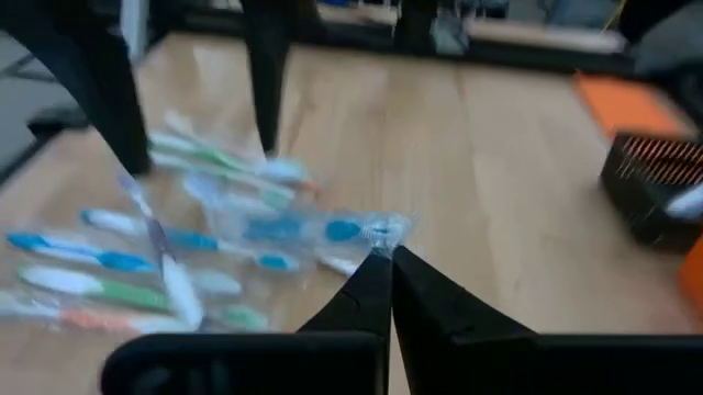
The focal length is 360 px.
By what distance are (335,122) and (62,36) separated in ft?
0.940

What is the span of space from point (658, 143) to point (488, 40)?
292 millimetres

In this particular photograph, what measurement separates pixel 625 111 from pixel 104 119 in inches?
21.94

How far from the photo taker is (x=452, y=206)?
0.326 meters

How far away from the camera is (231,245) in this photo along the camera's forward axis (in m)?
0.277

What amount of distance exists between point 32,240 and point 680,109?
2.363ft

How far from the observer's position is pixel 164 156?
34.0cm

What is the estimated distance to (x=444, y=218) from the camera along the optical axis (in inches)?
12.38

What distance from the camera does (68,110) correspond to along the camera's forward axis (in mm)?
368

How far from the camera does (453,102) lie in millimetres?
446

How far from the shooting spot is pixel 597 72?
0.508m

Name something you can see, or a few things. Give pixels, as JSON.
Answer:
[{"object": "clear wrapper", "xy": [380, 229]}]

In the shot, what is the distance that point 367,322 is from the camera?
0.200 ft

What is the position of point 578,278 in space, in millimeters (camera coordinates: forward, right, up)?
(282, 180, -64)

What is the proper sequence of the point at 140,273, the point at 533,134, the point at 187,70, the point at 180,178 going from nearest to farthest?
the point at 140,273
the point at 180,178
the point at 533,134
the point at 187,70

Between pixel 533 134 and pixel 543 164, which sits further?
pixel 533 134

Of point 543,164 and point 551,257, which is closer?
point 551,257

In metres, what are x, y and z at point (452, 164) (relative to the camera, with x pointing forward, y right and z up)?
(0.367, 0.102, 0.035)
